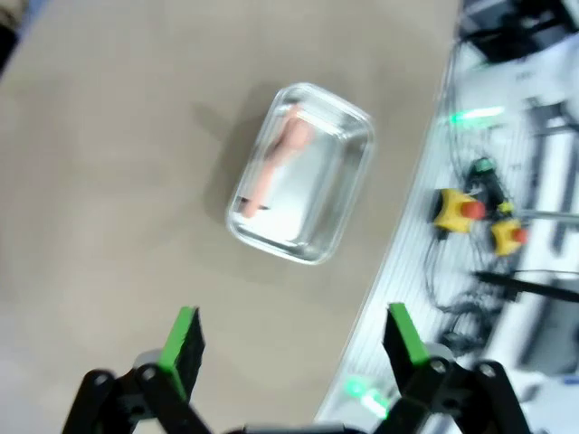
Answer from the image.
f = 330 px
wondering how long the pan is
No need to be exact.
8 inches
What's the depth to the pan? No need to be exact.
16 inches
